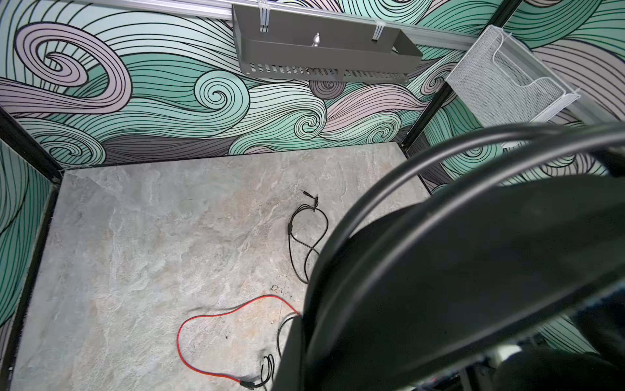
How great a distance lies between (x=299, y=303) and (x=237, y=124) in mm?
517

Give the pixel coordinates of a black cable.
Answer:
[290,233]

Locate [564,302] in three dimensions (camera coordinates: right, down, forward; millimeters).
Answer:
(64, 23, 54)

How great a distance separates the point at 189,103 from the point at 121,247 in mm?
375

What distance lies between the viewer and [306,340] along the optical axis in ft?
0.24

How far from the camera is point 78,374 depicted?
401 millimetres

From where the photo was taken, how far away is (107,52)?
44.7 centimetres

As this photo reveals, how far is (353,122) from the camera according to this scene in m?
0.82

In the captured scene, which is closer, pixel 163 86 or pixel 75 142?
pixel 163 86

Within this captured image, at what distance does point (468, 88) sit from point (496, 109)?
9.8 centimetres

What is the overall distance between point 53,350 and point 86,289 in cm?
10.3

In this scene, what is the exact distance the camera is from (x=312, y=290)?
0.08m

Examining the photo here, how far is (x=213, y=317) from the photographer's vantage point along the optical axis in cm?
49.1

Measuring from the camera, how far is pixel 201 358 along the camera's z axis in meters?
0.45

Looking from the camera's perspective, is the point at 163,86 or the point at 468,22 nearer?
the point at 163,86

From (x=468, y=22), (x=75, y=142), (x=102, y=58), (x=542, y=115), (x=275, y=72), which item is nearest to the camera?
(x=275, y=72)

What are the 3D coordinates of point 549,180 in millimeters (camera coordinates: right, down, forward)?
(82, -7, 74)

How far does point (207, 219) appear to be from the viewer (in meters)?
0.60
